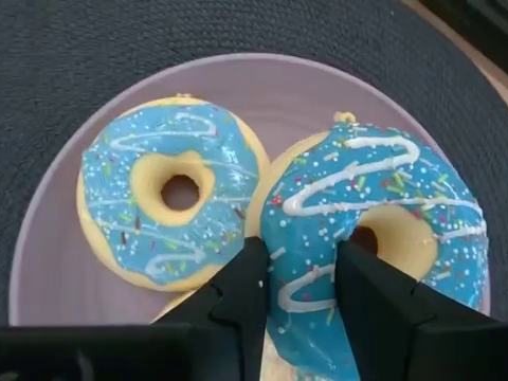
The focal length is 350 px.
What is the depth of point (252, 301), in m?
0.070
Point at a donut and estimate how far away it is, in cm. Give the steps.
Pixel: (178, 137)
Endpoints: (135, 285), (194, 99)
Size in pixels = √((194 - 135)² + (285 - 99)²) = 195 px
True size ≈ 7.8 cm
Distance = focal length × true size / size in pixels = 350 × 7.8 / 195 = 14.0 cm
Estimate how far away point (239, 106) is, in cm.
16.7
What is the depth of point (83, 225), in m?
0.132
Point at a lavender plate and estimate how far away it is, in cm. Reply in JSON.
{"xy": [286, 91], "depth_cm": 17.1}
